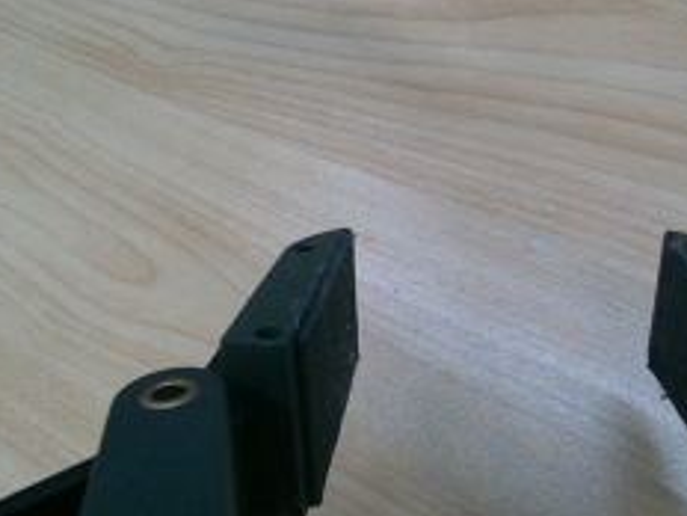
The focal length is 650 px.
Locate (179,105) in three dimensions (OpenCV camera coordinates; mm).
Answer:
(-45, -43, 191)

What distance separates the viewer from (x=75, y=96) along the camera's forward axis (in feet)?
0.667

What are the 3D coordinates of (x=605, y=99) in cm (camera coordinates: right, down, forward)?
(6.7, -4.1, 15.6)

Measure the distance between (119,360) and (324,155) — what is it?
0.219 feet

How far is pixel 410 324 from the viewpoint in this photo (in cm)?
13.1

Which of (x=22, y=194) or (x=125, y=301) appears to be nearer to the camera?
(x=125, y=301)

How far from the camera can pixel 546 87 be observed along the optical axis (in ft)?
0.536

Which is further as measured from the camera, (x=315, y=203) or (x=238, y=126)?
(x=238, y=126)

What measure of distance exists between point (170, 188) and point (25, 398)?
0.190 feet

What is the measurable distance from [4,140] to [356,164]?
0.104m

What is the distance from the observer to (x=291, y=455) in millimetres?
73

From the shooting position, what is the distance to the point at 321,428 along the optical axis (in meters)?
0.078

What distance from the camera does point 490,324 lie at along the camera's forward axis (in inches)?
4.99

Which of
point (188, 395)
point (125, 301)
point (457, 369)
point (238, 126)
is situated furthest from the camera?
point (238, 126)

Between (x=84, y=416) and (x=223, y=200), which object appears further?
(x=223, y=200)

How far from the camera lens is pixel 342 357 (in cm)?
9.2

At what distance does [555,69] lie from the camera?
6.57 inches

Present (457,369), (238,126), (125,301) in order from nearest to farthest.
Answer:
(457,369), (125,301), (238,126)

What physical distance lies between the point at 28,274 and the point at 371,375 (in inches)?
3.49

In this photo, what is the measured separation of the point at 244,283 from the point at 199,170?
0.040 meters

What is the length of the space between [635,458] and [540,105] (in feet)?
0.303

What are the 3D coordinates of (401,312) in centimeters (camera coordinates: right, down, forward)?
(1.2, 1.1, 13.3)

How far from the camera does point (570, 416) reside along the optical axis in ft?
0.367
